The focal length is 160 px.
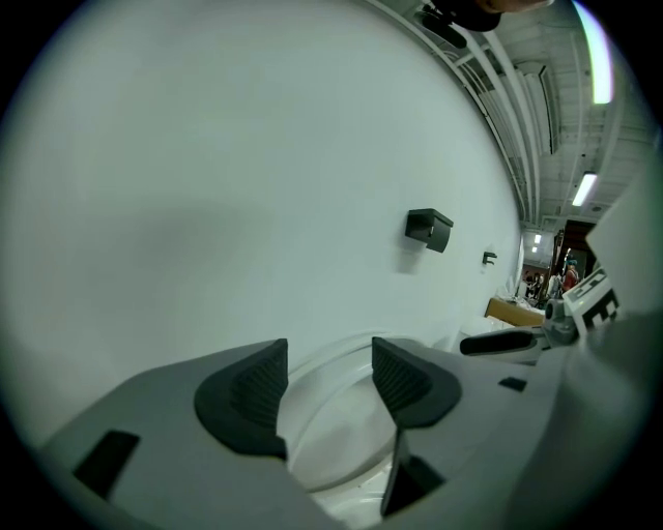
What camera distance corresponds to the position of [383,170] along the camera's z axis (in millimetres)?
458

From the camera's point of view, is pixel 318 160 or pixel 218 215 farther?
pixel 318 160

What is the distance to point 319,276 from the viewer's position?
0.43 metres

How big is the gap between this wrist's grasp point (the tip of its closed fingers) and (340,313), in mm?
392

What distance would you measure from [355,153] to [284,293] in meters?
0.46

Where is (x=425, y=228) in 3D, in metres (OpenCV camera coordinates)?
(0.329, -0.121, 0.483)

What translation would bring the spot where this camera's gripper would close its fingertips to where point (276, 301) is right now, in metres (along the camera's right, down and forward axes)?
(-0.151, 0.050, 0.288)

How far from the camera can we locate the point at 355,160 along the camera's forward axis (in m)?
0.41

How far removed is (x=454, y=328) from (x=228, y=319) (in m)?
1.41

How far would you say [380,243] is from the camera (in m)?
0.50

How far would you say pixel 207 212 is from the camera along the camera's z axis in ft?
0.97

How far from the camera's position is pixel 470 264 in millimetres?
884

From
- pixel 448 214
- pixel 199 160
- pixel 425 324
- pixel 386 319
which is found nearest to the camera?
pixel 199 160

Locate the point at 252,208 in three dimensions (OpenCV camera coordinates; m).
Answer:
(-0.183, -0.129, 0.335)

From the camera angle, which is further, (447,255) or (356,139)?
(447,255)

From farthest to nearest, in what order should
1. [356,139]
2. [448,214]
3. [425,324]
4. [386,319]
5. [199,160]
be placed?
[425,324] → [448,214] → [386,319] → [356,139] → [199,160]

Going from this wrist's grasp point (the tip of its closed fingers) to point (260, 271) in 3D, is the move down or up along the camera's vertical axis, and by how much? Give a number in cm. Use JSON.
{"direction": "up", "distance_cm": 3.2}

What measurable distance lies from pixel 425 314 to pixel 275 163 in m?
0.89

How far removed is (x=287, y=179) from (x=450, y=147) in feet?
2.97

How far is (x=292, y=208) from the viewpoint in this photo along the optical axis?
0.37 metres

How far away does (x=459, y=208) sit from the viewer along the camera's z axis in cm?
70.1

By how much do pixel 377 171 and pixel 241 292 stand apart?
53.6 centimetres

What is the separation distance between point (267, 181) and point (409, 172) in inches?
19.91

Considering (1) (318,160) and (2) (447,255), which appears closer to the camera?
(1) (318,160)

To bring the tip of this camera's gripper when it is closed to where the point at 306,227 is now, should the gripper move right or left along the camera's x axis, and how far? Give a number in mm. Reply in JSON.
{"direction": "left", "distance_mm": 70}

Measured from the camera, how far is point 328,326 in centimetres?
47.8

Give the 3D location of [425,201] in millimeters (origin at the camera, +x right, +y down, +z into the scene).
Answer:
(396, -257, 564)
